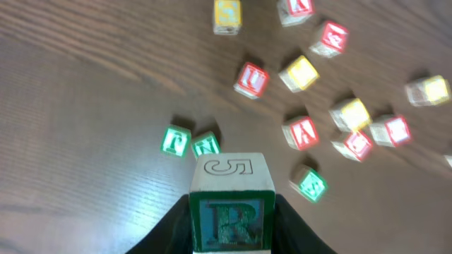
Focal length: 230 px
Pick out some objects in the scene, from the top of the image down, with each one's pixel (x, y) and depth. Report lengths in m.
1. yellow letter block: [227, 13], 0.268 m
2. yellow letter block: [300, 74], 0.283 m
3. yellow letter block: [435, 90], 0.308 m
4. yellow letter block: [350, 115], 0.293 m

